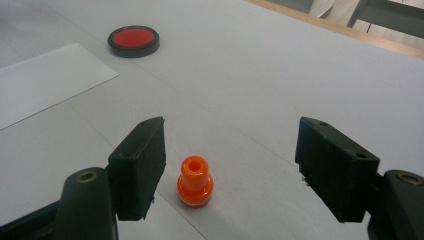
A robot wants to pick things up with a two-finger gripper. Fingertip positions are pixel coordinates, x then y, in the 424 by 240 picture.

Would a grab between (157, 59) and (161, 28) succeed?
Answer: No

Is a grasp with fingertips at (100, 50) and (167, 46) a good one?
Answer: Yes

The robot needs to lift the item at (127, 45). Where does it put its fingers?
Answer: [[100, 47], [166, 39]]

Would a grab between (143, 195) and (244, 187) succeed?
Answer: Yes

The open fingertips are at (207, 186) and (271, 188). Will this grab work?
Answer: No

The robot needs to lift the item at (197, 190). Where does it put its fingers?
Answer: [[173, 205], [215, 175]]

